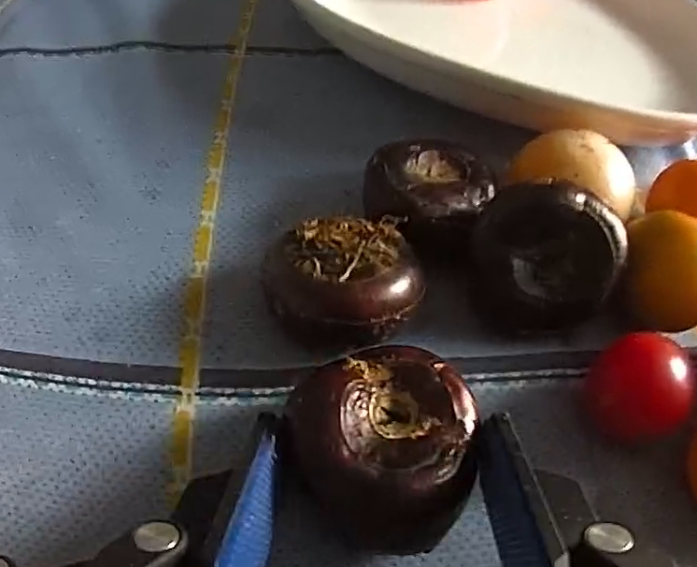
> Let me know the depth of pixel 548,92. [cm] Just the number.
17
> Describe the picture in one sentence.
Two blue-padded gripper jaws are on either side of a dark, round water chestnut on a blue-grey cloth, with more dark water chestnuts, small red, orange and yellowish round produce, and a white dish nearby.
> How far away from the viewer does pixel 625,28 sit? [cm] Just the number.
30
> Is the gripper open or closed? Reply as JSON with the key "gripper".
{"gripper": "open"}
